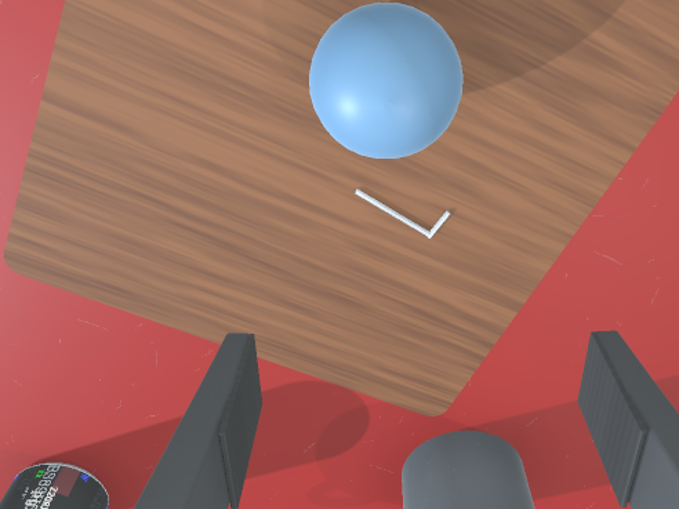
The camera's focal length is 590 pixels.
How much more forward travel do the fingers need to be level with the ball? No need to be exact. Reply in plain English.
114 mm ahead.
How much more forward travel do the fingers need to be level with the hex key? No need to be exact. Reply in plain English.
178 mm ahead.
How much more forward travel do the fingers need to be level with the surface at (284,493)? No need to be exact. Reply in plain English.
182 mm ahead.
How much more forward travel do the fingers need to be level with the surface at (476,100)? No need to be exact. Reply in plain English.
180 mm ahead.
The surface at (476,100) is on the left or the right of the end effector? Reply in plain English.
Easy: right.
